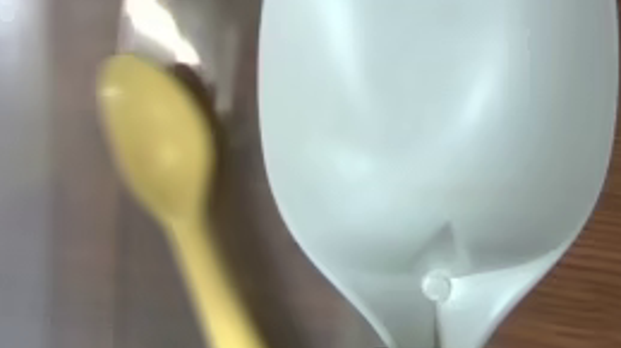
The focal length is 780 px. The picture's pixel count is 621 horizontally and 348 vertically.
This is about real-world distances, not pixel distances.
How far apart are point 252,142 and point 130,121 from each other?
3.9 cm

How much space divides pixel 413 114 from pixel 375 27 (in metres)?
0.015

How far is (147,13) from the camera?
0.269m

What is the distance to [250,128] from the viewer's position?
0.261m

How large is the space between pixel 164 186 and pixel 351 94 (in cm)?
14.5

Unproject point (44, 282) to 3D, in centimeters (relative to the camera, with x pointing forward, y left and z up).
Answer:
(29.5, 9.1, -3.7)

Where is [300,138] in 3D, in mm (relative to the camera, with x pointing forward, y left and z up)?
(129, 1, 6)

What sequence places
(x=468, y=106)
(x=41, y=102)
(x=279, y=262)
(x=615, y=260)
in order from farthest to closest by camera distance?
(x=41, y=102), (x=279, y=262), (x=615, y=260), (x=468, y=106)

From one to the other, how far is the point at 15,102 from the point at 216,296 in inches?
4.03

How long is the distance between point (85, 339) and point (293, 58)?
193 millimetres

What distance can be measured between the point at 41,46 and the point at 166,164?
2.69 inches

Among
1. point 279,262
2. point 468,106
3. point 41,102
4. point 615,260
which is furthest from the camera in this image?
point 41,102

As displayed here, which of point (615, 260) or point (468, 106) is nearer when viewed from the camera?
point (468, 106)

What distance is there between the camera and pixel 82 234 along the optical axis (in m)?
0.287

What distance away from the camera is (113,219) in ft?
0.926

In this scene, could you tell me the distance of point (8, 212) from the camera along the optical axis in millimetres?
297

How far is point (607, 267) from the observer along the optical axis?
22.4 cm

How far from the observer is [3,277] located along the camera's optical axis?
30.1cm

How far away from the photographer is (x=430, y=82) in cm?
12.3

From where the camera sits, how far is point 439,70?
122 millimetres

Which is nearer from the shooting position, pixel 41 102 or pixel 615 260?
pixel 615 260

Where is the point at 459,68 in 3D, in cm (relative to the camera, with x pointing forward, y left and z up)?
(12.1, -2.4, 1.7)
